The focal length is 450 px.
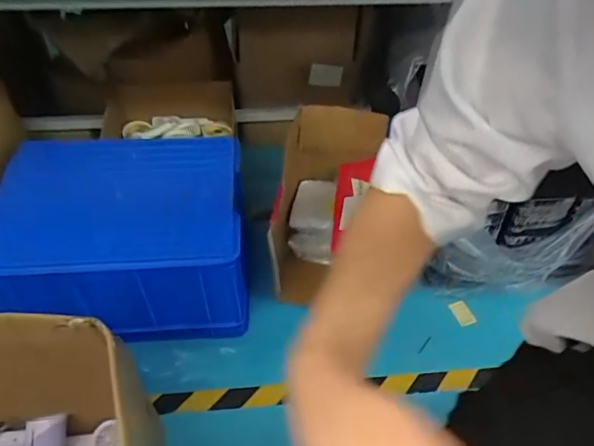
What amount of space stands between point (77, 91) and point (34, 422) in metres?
0.807

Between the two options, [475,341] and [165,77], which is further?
[165,77]

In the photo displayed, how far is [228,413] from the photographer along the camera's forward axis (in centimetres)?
93.9

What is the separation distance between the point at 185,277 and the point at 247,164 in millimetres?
664

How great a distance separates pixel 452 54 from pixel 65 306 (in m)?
0.906

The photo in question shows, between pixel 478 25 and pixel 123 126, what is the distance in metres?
1.226

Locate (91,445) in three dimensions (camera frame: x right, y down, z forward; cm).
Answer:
(-38.3, 41.5, 84.0)

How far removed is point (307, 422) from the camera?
212mm

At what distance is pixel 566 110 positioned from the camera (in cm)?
21.5

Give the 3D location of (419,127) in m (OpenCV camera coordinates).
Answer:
(0.098, -0.076, 0.357)

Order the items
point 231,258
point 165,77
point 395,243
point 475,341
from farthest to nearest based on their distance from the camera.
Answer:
point 165,77
point 475,341
point 231,258
point 395,243

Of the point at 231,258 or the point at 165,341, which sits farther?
the point at 165,341

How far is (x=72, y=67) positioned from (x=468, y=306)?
115.6 centimetres

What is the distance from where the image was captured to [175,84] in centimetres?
126.2

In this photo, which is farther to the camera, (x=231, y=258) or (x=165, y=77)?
(x=165, y=77)

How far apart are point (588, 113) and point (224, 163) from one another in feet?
2.848

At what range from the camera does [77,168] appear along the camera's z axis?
3.145 feet

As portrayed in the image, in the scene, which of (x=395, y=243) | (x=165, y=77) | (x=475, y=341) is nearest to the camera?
(x=395, y=243)

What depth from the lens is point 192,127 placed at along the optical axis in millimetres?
1246

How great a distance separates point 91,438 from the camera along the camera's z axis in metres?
0.847

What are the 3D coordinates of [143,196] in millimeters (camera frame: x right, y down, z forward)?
(-340, -59, 997)

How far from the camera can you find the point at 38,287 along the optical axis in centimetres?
85.5

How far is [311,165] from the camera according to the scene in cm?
119.1
